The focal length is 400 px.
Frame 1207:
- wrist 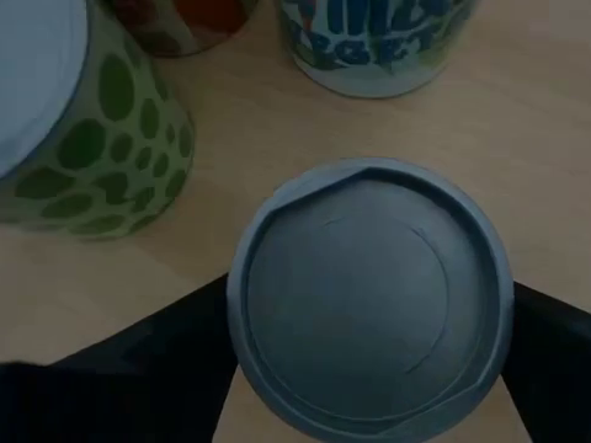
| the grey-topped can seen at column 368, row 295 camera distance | 9 centimeters |
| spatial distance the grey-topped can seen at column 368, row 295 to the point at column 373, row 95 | 7 centimeters |
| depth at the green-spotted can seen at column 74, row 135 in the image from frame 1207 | 8 centimeters |
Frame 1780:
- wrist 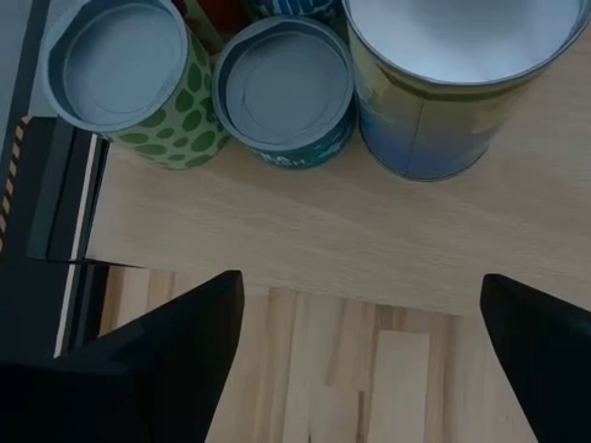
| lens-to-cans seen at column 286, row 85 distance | 18 centimeters |
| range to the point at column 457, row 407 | 30 centimeters |
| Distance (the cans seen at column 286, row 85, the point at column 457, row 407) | 28 centimeters |
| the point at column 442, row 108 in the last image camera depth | 11 centimeters |
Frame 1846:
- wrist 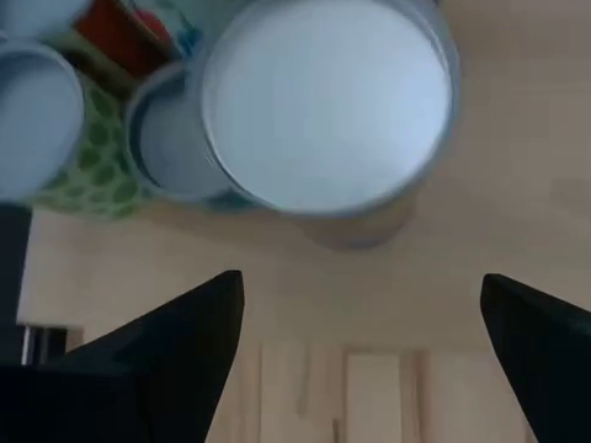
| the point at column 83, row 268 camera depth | 22 centimeters |
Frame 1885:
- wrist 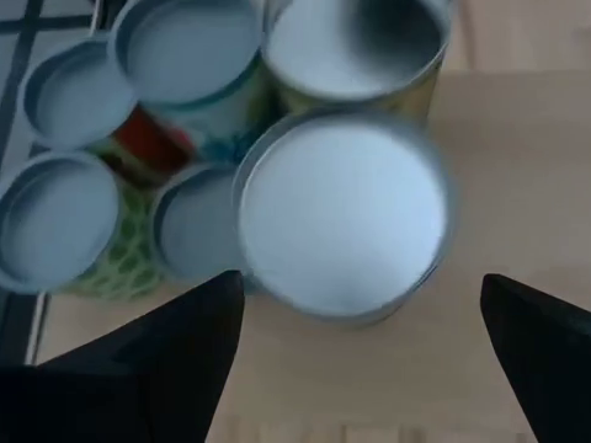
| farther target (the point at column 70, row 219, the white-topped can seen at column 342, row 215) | the point at column 70, row 219 |
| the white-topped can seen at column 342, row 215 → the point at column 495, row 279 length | 5 centimeters |
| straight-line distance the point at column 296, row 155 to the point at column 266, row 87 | 6 centimeters |
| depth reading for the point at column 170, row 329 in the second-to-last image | 7 centimeters |
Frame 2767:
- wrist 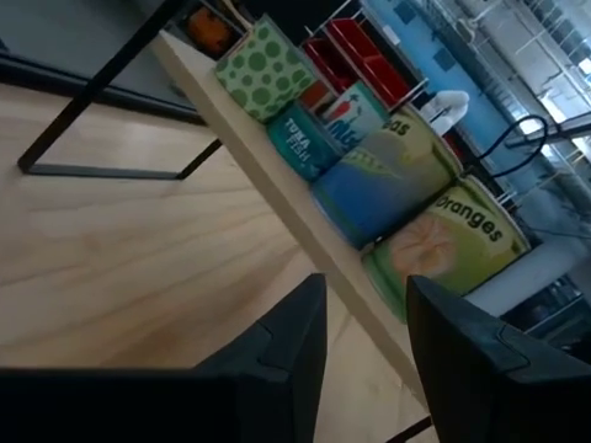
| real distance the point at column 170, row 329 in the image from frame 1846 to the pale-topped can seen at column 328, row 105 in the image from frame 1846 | 6 centimeters |
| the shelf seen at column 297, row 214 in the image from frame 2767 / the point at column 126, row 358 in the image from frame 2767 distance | 15 centimeters |
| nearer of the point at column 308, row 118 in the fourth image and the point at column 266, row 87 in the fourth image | the point at column 308, row 118 in the fourth image |
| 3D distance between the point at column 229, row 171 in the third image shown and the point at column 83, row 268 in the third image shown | 15 centimeters |
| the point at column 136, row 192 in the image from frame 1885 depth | 21 centimeters |
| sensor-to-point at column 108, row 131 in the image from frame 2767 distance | 44 centimeters |
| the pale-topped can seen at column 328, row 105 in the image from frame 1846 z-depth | 10 centimeters |
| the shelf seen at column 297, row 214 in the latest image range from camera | 25 centimeters |
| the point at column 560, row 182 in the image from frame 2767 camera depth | 337 centimeters |
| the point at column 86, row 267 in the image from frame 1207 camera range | 13 centimeters |
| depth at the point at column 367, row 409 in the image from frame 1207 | 9 centimeters |
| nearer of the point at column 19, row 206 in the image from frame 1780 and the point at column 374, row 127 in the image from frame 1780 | the point at column 374, row 127 in the image from frame 1780 |
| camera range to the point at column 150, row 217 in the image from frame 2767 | 40 centimeters |
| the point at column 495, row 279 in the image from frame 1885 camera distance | 10 centimeters |
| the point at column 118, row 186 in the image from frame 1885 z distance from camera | 19 centimeters |
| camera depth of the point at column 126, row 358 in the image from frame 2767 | 27 centimeters |
